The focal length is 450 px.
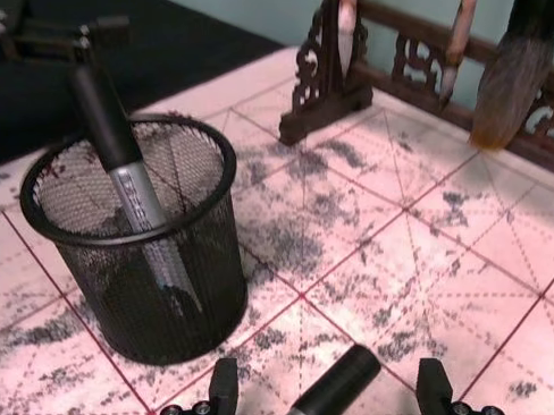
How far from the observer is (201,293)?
0.685 feet

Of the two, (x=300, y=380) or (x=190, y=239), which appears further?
(x=300, y=380)

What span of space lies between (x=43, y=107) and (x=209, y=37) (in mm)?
206

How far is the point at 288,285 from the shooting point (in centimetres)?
26.7

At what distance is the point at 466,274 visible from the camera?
0.863 feet

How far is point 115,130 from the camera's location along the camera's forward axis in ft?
0.683

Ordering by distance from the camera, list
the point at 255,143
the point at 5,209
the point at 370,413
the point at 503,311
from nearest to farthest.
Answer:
1. the point at 370,413
2. the point at 503,311
3. the point at 5,209
4. the point at 255,143

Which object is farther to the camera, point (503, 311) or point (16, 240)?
point (16, 240)

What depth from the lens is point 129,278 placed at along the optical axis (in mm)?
184

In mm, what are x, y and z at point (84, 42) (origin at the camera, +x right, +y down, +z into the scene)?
(-111, -95, 270)

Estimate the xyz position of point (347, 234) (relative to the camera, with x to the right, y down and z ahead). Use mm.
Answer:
(47, 18, 294)

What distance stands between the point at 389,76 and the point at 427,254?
0.136 metres

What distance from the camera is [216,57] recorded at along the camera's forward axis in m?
0.501

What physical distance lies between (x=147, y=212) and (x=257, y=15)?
40.4cm

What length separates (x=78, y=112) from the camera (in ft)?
0.680

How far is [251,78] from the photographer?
460 mm

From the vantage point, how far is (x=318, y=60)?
1.148 ft

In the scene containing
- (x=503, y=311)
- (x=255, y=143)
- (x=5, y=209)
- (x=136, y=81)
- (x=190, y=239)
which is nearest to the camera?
(x=190, y=239)

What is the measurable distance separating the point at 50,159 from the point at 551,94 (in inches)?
10.22

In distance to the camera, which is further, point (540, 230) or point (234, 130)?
point (234, 130)

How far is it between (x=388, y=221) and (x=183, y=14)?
1.462 feet

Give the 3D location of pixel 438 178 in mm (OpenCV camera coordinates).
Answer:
(122, -22, 331)

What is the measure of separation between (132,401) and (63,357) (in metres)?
0.049
